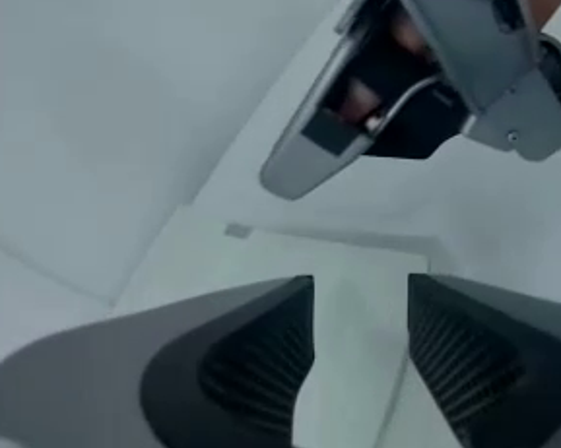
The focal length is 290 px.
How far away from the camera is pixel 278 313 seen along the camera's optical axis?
76 millimetres

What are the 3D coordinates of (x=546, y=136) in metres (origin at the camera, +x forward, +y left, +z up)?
(0.095, -0.123, 0.034)

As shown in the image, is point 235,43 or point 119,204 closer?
point 119,204

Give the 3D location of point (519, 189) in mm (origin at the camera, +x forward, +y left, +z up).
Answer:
(187, -191, 17)

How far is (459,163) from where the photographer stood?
22.5 cm

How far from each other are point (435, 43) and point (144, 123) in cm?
53.6

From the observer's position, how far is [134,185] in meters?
0.52

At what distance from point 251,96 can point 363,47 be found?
0.59m

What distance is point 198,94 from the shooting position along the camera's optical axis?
22.03 inches

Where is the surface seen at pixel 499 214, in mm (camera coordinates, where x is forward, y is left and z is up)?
(194, -172, -2)

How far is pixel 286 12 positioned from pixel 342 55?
744 mm

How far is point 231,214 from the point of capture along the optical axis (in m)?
0.42

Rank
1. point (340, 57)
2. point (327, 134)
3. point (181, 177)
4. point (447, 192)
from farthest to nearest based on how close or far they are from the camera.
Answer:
point (181, 177), point (447, 192), point (327, 134), point (340, 57)

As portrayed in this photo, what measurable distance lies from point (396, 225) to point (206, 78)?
504 millimetres

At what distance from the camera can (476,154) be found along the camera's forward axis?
216mm

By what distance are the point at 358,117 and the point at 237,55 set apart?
59.6cm

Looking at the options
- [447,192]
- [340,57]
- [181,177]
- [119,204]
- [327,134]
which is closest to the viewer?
[340,57]

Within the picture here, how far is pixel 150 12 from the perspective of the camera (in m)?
0.47

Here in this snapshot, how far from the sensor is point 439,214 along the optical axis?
8.89 inches

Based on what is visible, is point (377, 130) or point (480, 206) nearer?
point (377, 130)

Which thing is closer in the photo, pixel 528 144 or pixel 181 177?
pixel 528 144

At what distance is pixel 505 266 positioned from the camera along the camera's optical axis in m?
0.18

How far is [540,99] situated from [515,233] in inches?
5.29
